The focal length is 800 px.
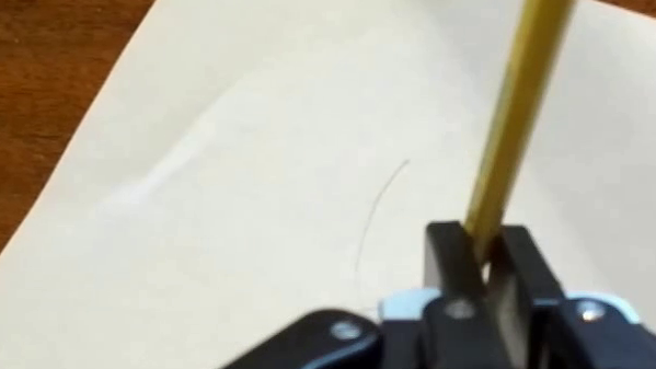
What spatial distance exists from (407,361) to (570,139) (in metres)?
0.141

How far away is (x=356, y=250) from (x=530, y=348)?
10.8 centimetres

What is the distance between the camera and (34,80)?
0.287 meters

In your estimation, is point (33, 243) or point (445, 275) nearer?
point (445, 275)

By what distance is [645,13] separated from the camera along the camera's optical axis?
254 millimetres

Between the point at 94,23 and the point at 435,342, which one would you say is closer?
the point at 435,342

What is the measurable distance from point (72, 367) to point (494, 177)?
159mm

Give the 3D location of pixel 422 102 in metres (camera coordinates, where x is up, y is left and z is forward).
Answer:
(0.026, -0.030, 0.257)

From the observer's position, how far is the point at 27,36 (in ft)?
0.969

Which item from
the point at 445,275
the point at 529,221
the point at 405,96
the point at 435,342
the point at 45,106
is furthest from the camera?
the point at 45,106

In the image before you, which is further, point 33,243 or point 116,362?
point 33,243

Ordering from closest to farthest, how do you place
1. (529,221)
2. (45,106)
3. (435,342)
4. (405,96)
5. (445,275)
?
(435,342), (445,275), (529,221), (405,96), (45,106)

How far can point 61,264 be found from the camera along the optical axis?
257mm

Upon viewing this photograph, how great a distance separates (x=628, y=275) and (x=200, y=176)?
0.437 ft

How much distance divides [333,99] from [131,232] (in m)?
0.078

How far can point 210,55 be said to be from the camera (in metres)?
0.278

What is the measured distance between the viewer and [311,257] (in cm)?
24.3

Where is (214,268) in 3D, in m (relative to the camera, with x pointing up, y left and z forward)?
(-0.026, 0.035, 0.247)

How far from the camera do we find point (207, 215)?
0.835ft

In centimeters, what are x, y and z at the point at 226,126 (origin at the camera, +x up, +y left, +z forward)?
(1.9, 3.4, 26.6)

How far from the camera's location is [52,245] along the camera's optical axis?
0.853ft

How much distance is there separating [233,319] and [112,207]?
58mm

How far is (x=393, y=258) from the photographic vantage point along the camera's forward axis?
0.238m
